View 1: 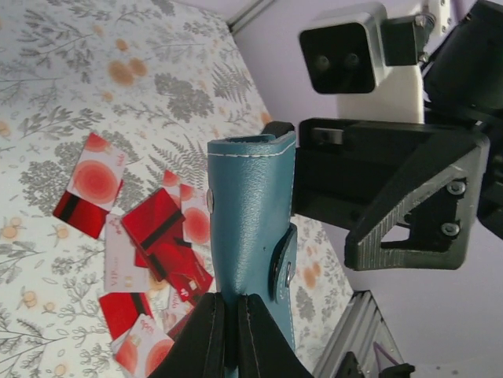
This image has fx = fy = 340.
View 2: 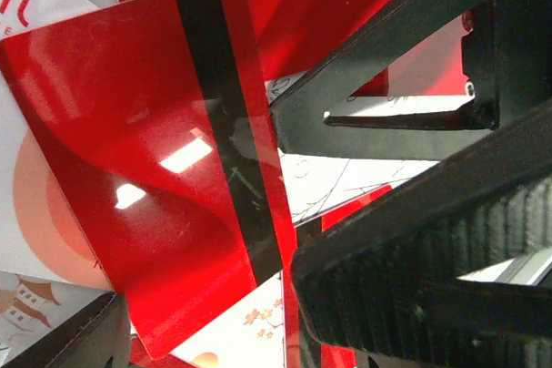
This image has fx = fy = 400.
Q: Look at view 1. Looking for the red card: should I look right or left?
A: Left.
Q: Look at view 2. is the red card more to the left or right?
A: Left.
